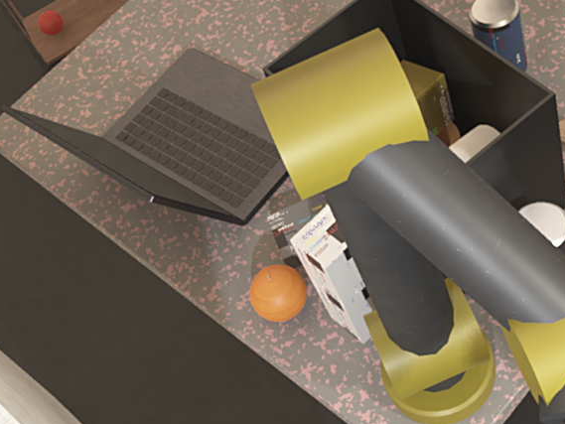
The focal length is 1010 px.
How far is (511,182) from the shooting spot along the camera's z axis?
44.86 inches

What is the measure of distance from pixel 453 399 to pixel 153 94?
2.345 ft

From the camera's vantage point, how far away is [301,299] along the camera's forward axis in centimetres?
125.0

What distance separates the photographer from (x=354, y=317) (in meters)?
1.184

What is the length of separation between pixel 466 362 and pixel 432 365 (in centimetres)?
3.9

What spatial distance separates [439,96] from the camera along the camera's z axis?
4.186 feet

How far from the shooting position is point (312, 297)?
4.240ft

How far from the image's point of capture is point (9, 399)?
3.229ft

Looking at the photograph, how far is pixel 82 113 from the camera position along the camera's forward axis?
161.1cm

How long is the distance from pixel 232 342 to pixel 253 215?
0.703 meters

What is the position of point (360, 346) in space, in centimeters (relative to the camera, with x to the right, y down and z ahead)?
(9.6, 16.5, 123.2)

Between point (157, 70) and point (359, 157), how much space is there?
0.917 m

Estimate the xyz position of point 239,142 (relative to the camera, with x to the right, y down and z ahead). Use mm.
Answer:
(-62, -101, 1463)

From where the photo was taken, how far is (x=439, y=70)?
1308 millimetres
